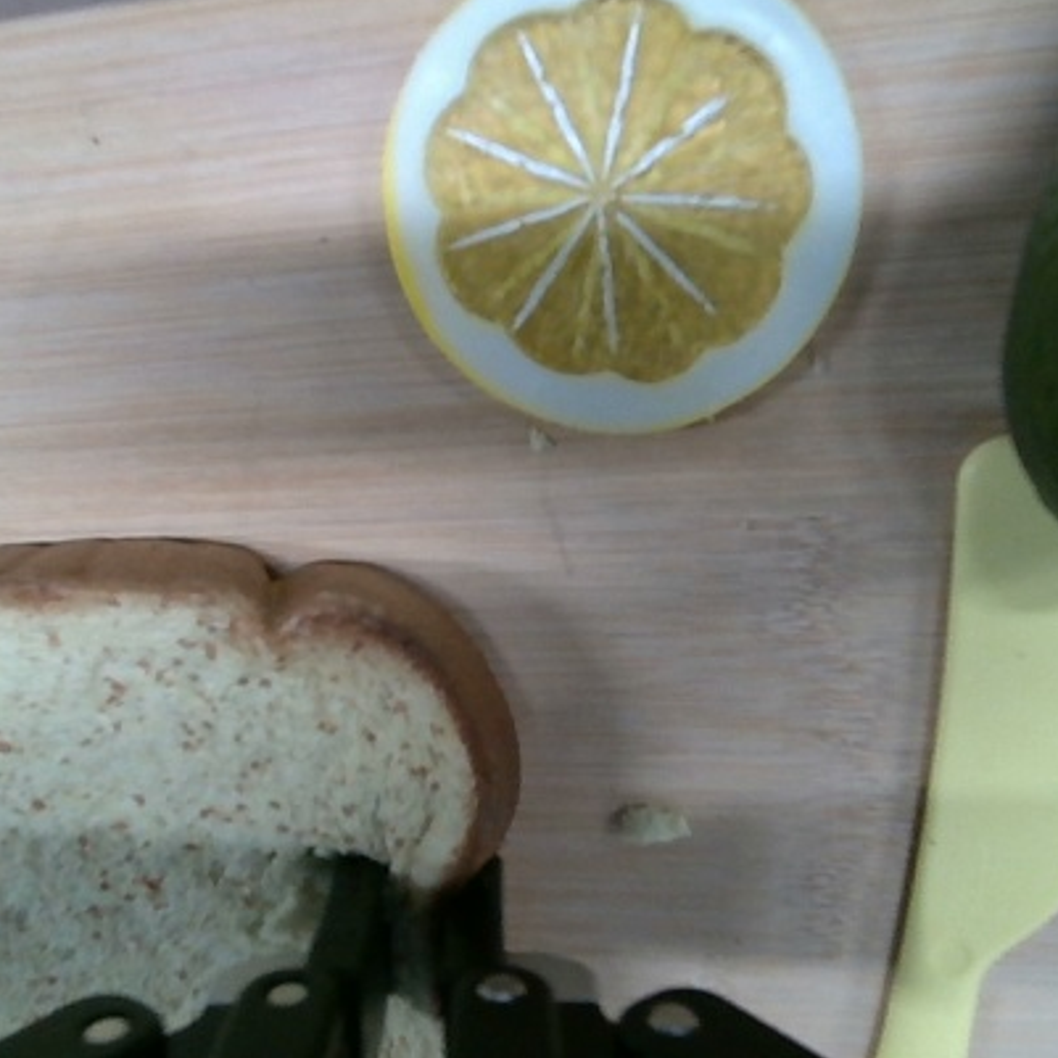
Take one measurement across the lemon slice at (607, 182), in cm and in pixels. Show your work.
Actual size ~ 5.8 cm
Opposite edges: (386, 182), (861, 182)
Size in the image = 861 - 386 = 475 px
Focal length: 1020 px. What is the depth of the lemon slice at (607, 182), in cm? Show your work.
Depth = focal length * actual size / size in the image = 1020 * 5.8 / 475 = 12.5 cm
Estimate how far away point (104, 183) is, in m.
0.139
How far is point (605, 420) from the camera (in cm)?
13.5
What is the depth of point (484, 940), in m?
0.132
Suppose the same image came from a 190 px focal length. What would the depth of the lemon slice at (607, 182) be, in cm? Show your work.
Depth = focal length * actual size / size in the image = 190 * 5.8 / 475 = 2.3 cm
